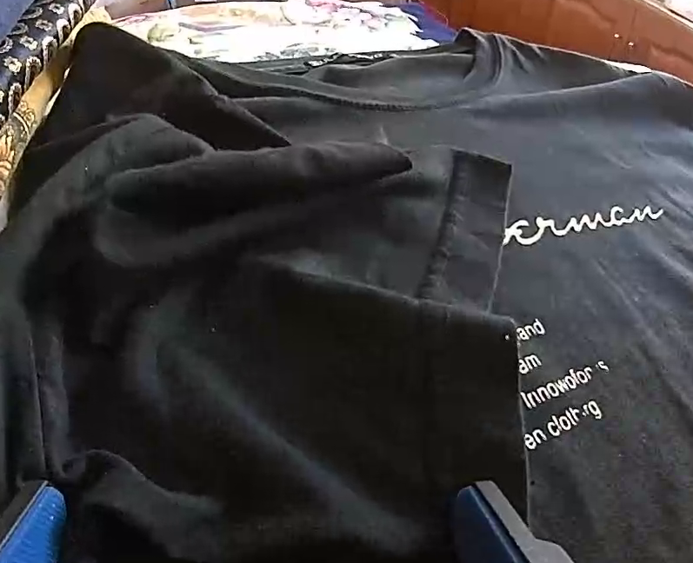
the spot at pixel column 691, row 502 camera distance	12.1 centimetres
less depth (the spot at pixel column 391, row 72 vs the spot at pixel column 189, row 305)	the spot at pixel column 189, row 305
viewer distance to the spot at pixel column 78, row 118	18.5 centimetres
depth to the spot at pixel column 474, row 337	12.7 centimetres
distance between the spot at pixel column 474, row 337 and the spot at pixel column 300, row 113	14.2 centimetres
